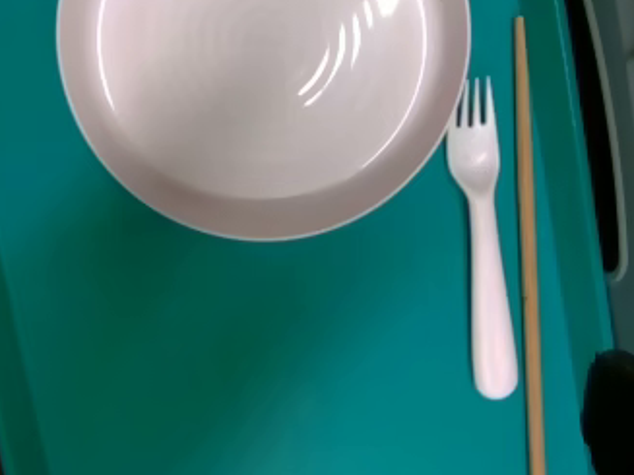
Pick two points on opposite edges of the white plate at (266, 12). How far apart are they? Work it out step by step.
Physical size ≈ 18.9 cm
Opposite edges: (59, 31), (468, 31)
Apparent size = 468 - 59 = 409 px
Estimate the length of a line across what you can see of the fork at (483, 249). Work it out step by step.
Physical size ≈ 15.8 cm
Opposite edges: (464, 83), (501, 397)
Apparent size = sqrt((501 - 464)^2 + (397 - 83)^2) = 316 px
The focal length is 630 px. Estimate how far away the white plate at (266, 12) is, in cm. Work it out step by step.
Depth = focal length * physical size / apparent size = 630 * 18.9 / 409 = 29.1 cm
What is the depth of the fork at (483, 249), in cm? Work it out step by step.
Depth = focal length * physical size / apparent size = 630 * 15.8 / 316 = 31.5 cm
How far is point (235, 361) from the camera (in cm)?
31.9
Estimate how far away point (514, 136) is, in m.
0.31
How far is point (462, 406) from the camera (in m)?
0.32
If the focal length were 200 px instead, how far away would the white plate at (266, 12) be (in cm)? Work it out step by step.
Depth = focal length * physical size / apparent size = 200 * 18.9 / 409 = 9.2 cm
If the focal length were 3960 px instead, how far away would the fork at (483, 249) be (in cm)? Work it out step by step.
Depth = focal length * physical size / apparent size = 3960 * 15.8 / 316 = 198.0 cm
